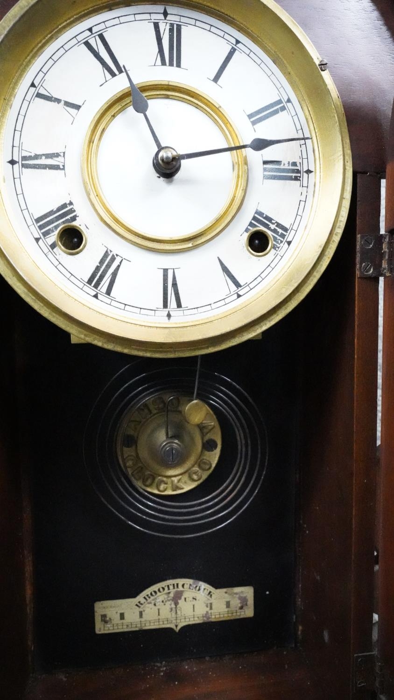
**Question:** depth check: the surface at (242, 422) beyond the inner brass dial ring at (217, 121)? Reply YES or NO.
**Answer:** YES

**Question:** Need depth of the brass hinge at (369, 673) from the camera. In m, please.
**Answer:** 0.397 meters

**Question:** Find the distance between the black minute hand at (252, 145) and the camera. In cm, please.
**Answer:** 37.0 centimeters

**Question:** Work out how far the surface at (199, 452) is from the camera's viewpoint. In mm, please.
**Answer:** 440 millimeters

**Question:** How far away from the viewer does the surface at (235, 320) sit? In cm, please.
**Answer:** 36.9 centimeters

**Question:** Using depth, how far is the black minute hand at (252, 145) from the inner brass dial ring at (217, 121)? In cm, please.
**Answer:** 2.1 centimeters

